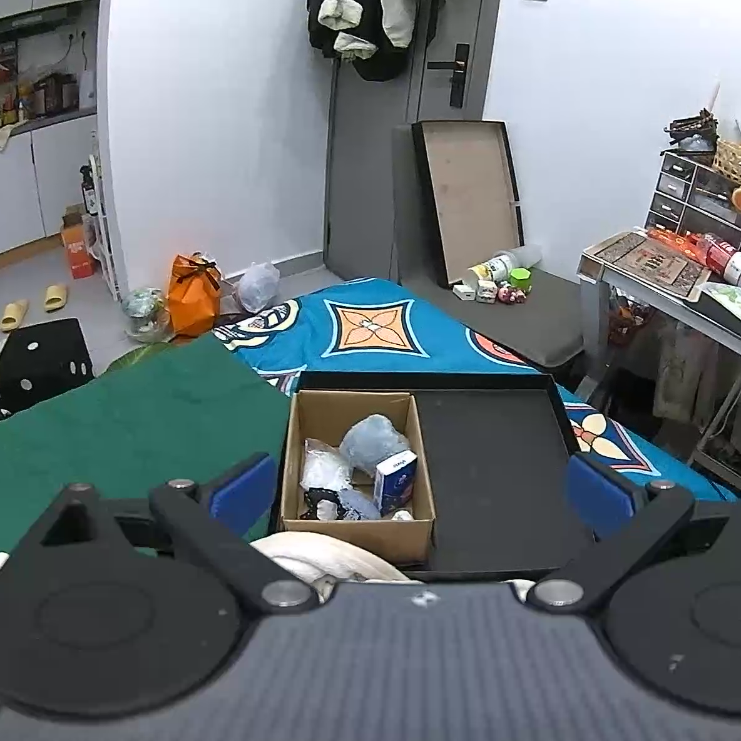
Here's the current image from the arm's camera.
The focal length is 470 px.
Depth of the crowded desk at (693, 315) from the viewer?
59.7 cm
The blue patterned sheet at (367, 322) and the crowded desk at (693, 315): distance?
58.0 cm
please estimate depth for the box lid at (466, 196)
114.9 cm
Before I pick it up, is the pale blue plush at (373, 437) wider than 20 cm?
no
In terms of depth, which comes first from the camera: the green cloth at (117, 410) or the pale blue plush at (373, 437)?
the pale blue plush
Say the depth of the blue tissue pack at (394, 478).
49.9 cm
